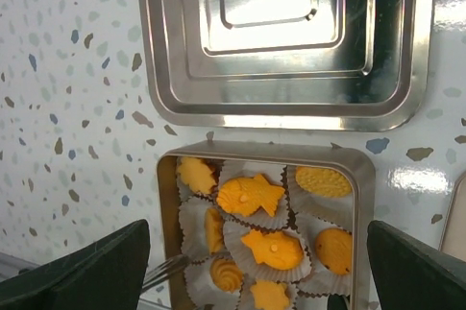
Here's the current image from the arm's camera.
the metal tray at (295, 38) L-R distance from jaws: Right 2.9 cm
TCP advance needed to reach the metal tray at (295, 38): 20.9 cm
